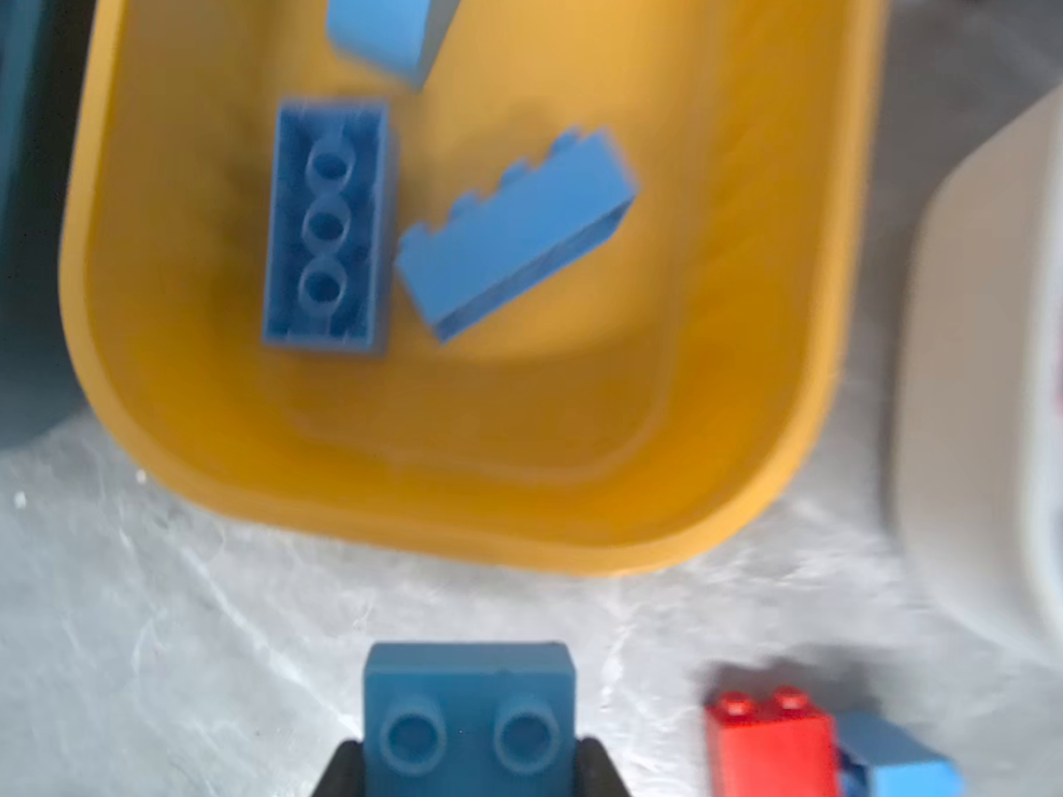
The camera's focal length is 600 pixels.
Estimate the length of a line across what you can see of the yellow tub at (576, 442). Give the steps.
Physical span ~ 16.3 cm
Edges: (75, 161), (854, 247)
Span in pixels = sqrt((854 - 75)**2 + (247 - 161)**2) = 784 px
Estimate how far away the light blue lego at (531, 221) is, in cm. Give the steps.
Physical span ~ 6.4 cm
Edges: (410, 296), (623, 165)
Span in pixels = sqrt((623 - 410)**2 + (296 - 165)**2) = 250 px
Depth = focal length * physical span / span in pixels = 600 * 6.4 / 250 = 15.4 cm
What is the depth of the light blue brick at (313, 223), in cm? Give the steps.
Physical span ~ 3.4 cm
Edges: (271, 221), (392, 228)
Span in pixels = sqrt((392 - 271)**2 + (228 - 221)**2) = 121 px
Depth = focal length * physical span / span in pixels = 600 * 3.4 / 121 = 16.9 cm
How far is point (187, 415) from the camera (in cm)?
14.4
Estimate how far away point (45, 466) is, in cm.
19.0
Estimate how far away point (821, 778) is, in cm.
16.5
